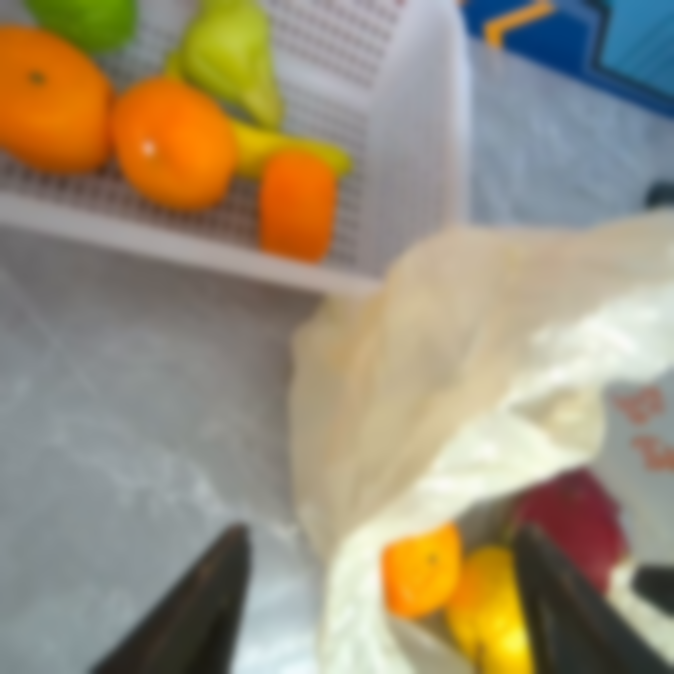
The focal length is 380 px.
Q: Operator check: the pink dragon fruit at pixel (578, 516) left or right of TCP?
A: right
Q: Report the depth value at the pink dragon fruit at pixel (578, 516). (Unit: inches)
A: 11.7
